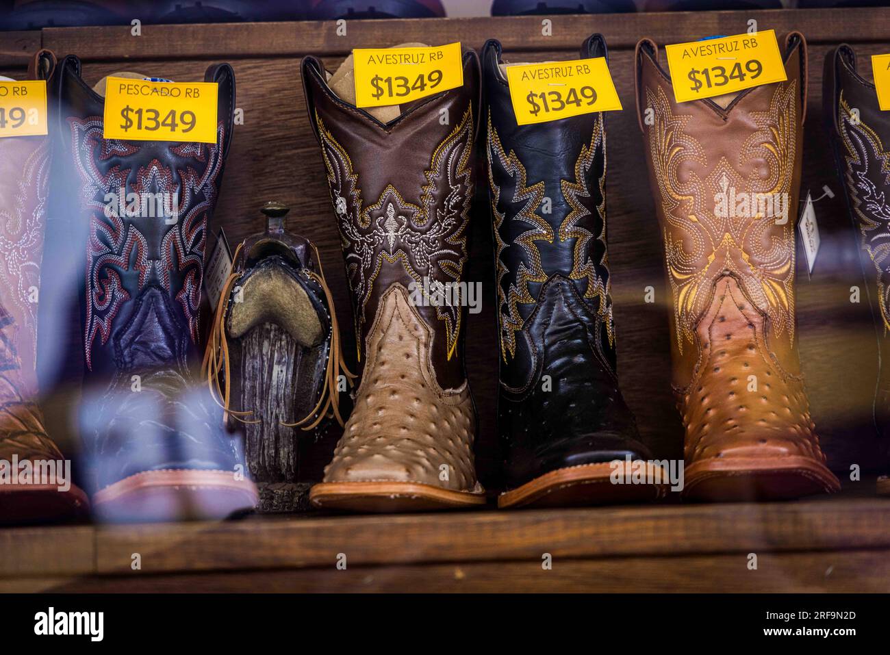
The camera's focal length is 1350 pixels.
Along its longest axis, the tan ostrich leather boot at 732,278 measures 34.2 cm.
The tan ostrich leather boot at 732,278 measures 9.2 cm across.
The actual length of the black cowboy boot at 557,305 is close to 34.4 cm.
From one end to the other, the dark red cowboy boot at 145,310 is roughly 34.9 cm.
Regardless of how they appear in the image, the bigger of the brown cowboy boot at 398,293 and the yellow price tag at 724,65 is the brown cowboy boot.
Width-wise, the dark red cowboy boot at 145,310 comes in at 10.6 cm.
